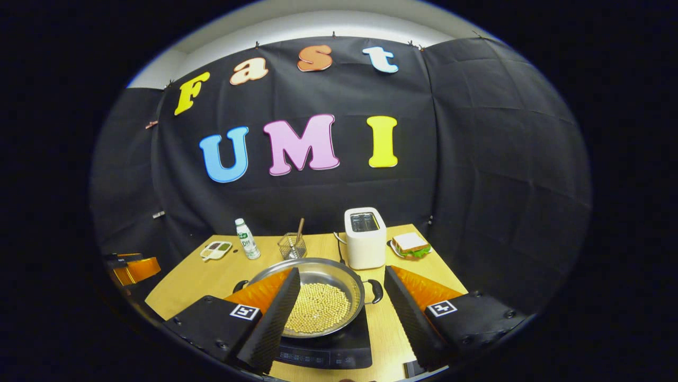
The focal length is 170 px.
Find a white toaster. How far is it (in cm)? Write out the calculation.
Pixel: (365, 237)
Edge pixels: (346, 240), (386, 236)
Apparent size = √((386 − 346)² + (240 − 236)²) = 40 px
True size ≈ 12.2 cm
Distance = focal length × true size ÷ apparent size = 170 × 12.2 ÷ 40 = 51.9 cm
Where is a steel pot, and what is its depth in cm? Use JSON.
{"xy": [331, 276], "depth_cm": 42.5}
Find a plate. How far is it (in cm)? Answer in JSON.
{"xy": [396, 248], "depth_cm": 61.0}
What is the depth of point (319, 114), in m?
0.821
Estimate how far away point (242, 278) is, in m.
0.501
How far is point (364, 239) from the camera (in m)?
0.493
